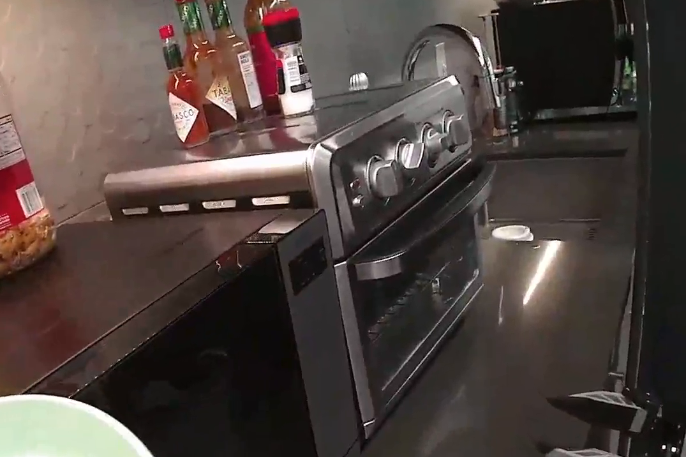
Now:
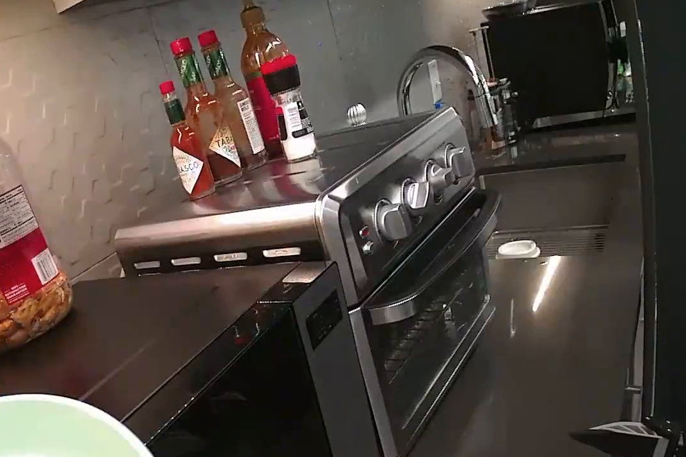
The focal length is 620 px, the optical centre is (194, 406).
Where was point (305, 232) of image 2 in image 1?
[296, 181]
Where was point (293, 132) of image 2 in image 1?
[291, 86]
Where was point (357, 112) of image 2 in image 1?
[359, 79]
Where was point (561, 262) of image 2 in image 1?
[553, 249]
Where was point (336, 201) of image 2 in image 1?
[328, 150]
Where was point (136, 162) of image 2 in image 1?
[131, 111]
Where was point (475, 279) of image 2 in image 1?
[464, 253]
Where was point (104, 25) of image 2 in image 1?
out of view
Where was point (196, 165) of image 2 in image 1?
[191, 113]
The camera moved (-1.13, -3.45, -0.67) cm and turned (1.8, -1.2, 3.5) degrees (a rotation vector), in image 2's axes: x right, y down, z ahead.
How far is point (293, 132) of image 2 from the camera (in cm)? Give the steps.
Match in image 1: (291, 86)
Lens distortion: too large to triangulate
Depth: about 72.8 cm
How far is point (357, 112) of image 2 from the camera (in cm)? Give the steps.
Match in image 1: (359, 79)
Lens distortion: too large to triangulate
Depth: about 106.7 cm
